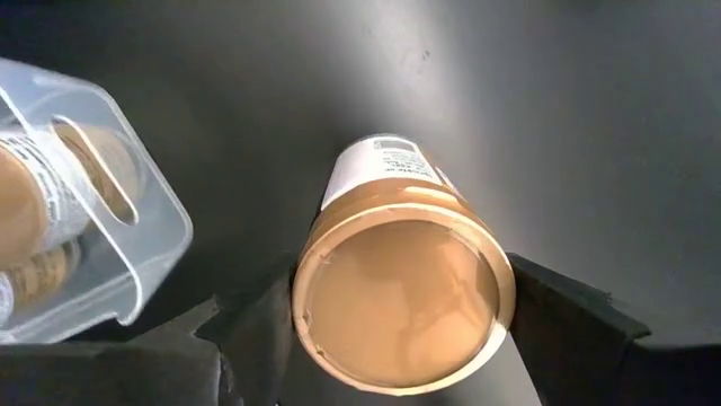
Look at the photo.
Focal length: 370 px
Q1. If you stretched a string from the spot at pixel (206,26) straight to the spot at pixel (602,74), how long would it be? Answer in a sentence.
A1. That's roughly 24.5 cm.

Q2. What's the depth of the spot at pixel (602,74) in this frame? Answer in a sentence.
A2. It's about 23.0 cm away.

Q3. the spot at pixel (606,329) or the spot at pixel (331,259) nearer to camera
Tell me briefly.
A3. Looks like the spot at pixel (606,329).

Q4. Need depth of the spot at pixel (401,235) from the camera. Answer in a sentence.
A4. It's 9.0 cm away.

Q5. How far is the spot at pixel (352,112) from where the picture was taken? Answer in a sentence.
A5. I'd estimate 23.0 cm.

Q6. What's the distance to the spot at pixel (128,212) from the camera position? Tell me briefly.
A6. 18.7 cm from the camera.

Q7. I want to know how far the spot at pixel (206,26) is from the camera. Tell me briefly.
A7. Depth: 21.3 cm.

